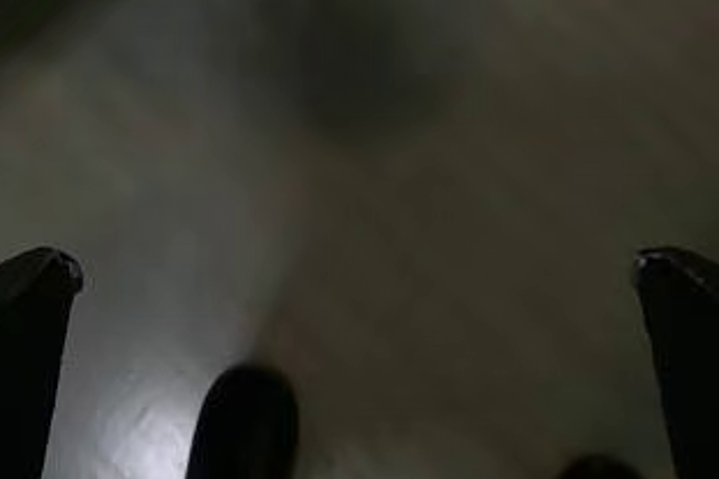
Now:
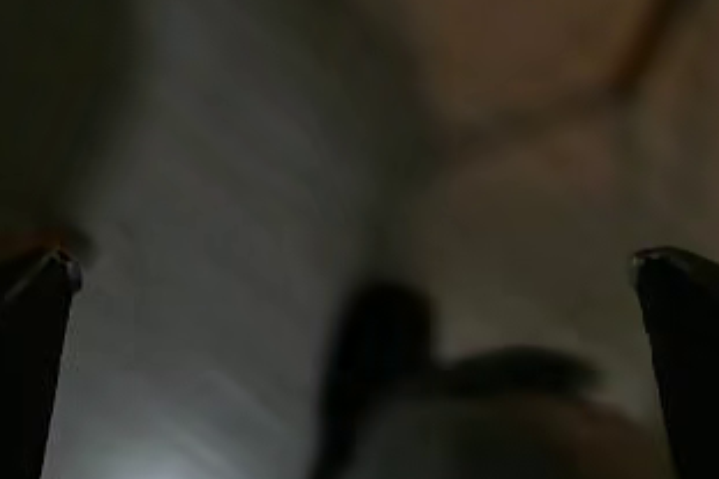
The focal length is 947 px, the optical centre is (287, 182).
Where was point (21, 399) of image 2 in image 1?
on the gripper
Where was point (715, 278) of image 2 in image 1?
on the gripper
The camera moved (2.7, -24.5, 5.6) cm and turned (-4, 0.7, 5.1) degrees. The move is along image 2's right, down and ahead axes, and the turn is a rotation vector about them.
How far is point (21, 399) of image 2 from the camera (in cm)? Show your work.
In image 1: it moves with the camera, so can't triangulate
Depth ≈ 9.4 cm
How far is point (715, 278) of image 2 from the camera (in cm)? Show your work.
In image 1: it moves with the camera, so can't triangulate
Depth ≈ 10.0 cm
